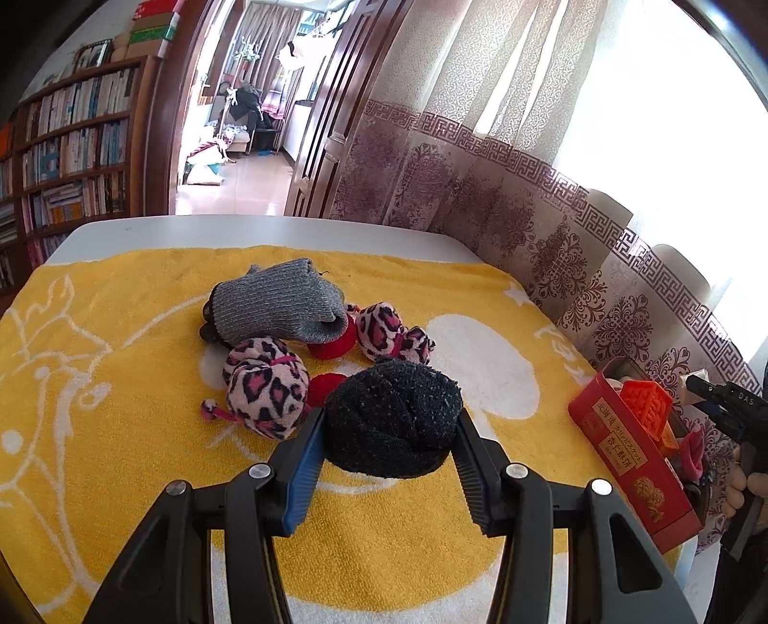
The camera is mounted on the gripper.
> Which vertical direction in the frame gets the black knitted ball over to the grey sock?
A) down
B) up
B)
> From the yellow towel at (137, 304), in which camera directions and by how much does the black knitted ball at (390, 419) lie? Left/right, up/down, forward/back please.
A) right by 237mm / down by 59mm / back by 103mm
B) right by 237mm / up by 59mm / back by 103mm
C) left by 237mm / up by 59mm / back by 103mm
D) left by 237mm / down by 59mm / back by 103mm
A)
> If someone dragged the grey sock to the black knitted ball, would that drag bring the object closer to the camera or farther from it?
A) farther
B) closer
B)
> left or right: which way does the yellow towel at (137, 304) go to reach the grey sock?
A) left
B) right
B)
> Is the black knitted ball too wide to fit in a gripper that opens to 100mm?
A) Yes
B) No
B)
